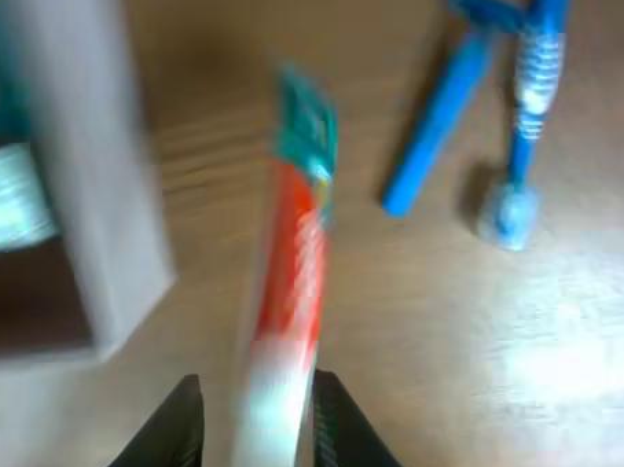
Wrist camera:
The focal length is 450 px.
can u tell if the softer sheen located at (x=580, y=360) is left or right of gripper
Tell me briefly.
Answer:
Easy: right.
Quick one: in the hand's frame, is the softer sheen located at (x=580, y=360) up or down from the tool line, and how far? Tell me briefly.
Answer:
Move 10.6 centimetres down.
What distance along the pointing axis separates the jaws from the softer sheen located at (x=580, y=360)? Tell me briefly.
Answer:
Looks like 13.7 centimetres.
